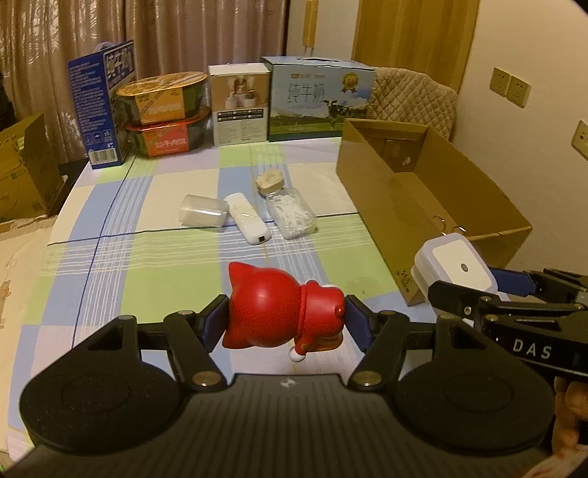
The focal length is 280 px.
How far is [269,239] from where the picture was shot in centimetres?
43.0

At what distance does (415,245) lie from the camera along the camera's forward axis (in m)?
0.321

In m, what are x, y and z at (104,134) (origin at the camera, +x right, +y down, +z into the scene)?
(-0.410, -0.220, 0.484)

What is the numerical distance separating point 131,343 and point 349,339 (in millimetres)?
289

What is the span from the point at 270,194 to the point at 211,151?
235mm

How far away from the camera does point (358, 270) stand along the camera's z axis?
0.395 m

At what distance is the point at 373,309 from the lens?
0.346 meters

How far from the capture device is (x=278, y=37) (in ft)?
4.035

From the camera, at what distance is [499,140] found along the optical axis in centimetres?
70.9

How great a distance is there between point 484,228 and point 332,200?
0.298 m

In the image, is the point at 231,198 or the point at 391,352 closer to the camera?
the point at 391,352

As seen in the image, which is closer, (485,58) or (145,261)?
(145,261)

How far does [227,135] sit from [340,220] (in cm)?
34.3

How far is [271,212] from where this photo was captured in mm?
455

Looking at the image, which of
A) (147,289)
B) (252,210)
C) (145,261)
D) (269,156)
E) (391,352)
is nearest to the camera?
(391,352)

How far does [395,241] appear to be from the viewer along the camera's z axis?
1.215 feet

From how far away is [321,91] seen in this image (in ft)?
1.945

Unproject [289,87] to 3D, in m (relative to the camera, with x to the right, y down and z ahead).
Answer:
(0.004, -0.332, 0.564)

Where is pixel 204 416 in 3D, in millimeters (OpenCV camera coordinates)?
(-17, 39, 46)

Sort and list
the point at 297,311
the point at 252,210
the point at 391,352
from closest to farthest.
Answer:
the point at 391,352 → the point at 297,311 → the point at 252,210

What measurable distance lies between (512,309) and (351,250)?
32.2 centimetres

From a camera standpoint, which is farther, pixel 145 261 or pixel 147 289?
pixel 145 261

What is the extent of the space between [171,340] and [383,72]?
869 mm
